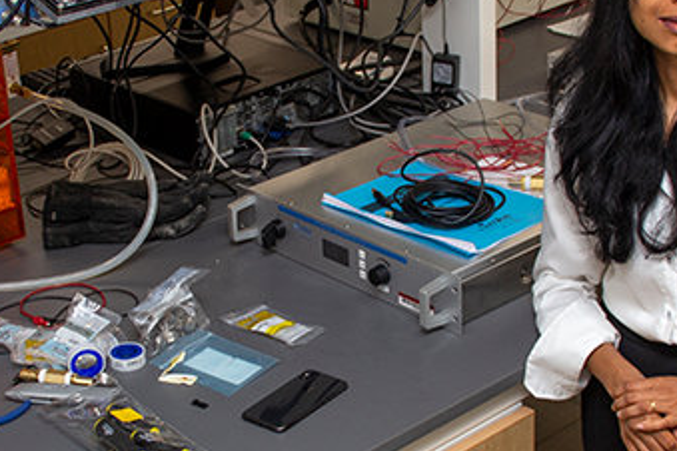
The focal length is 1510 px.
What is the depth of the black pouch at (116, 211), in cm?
212.5
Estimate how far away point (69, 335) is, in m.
1.84
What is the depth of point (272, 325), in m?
1.89
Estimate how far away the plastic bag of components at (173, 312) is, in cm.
190.3
